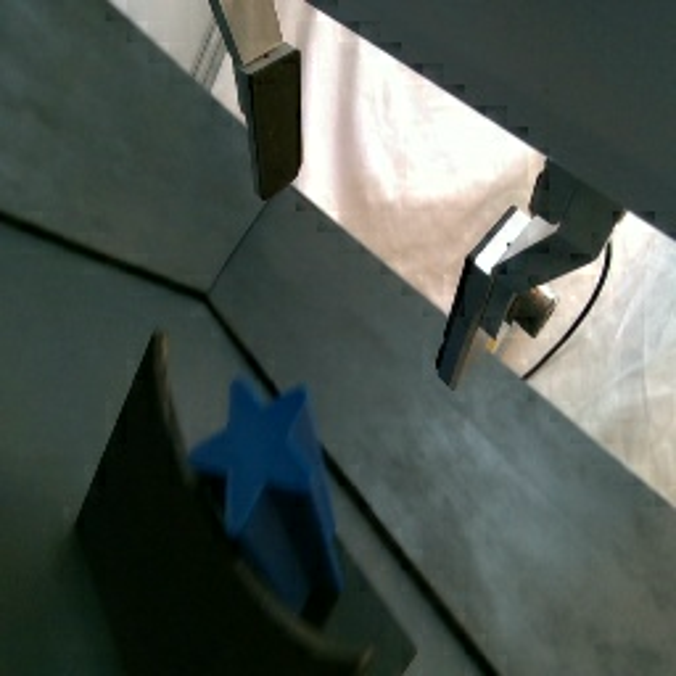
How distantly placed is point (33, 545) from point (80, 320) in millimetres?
169

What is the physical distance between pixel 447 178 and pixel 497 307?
0.53 m

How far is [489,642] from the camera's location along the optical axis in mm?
291

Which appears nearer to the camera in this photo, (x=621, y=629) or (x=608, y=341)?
(x=621, y=629)

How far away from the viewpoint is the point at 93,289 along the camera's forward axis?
1.136ft

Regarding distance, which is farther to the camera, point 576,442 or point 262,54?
point 576,442

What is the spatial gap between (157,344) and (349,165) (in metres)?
0.57

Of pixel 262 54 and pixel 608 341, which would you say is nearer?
pixel 262 54

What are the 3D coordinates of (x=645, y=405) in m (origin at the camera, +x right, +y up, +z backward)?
(0.296, -0.045, -0.384)

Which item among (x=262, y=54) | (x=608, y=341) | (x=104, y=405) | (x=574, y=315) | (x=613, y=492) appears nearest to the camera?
(x=262, y=54)

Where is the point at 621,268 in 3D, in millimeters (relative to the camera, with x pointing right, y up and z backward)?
(327, 61, -459)

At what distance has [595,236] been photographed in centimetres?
8.6

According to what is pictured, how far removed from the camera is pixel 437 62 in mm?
79

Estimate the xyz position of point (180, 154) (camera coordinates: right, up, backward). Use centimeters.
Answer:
(-17.4, 16.3, -47.9)

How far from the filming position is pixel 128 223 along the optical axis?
41.4 centimetres

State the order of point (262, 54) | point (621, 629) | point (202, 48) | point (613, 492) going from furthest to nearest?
point (202, 48) → point (613, 492) → point (621, 629) → point (262, 54)

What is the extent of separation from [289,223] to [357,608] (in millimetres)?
439

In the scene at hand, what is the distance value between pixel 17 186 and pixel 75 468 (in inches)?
9.30

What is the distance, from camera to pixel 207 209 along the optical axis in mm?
507

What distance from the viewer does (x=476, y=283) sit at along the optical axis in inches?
4.21

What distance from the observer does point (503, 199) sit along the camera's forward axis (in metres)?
0.55

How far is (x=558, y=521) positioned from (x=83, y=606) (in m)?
0.34

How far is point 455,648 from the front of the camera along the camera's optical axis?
289 mm
